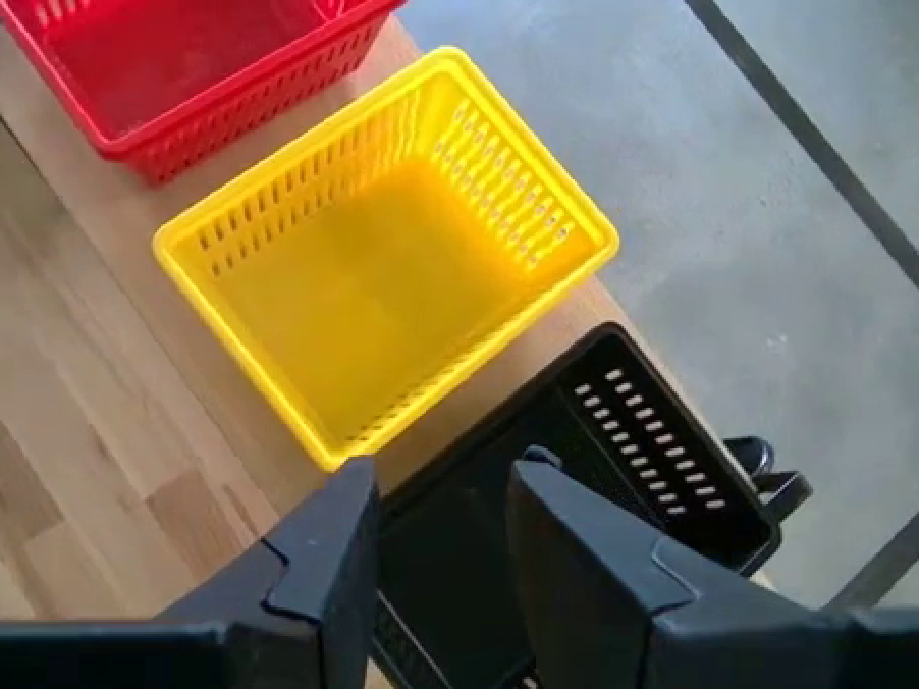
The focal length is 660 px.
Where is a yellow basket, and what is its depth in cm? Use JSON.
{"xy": [384, 276], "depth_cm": 31.1}
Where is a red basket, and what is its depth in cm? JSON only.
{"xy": [180, 60], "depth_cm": 33.4}
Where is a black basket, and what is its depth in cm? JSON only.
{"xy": [649, 441], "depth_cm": 28.7}
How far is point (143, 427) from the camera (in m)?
0.44
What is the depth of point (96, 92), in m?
0.32
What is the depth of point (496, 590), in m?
0.30
